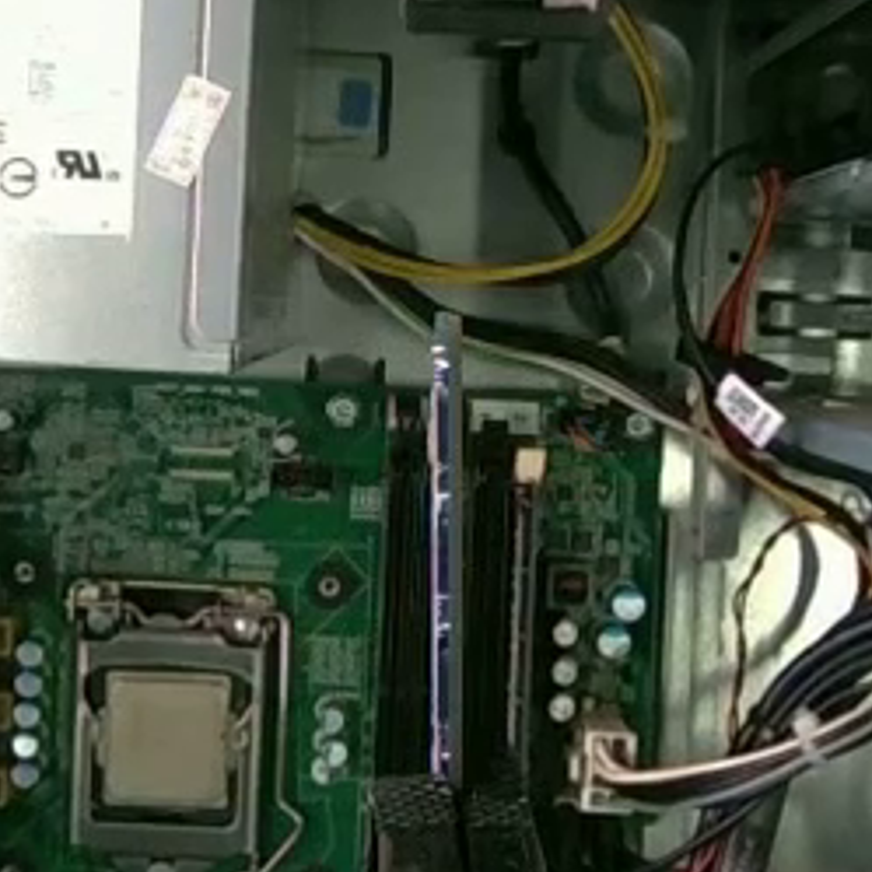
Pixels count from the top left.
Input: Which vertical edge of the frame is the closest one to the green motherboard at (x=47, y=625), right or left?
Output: left
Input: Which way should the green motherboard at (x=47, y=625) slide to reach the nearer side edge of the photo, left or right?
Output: left
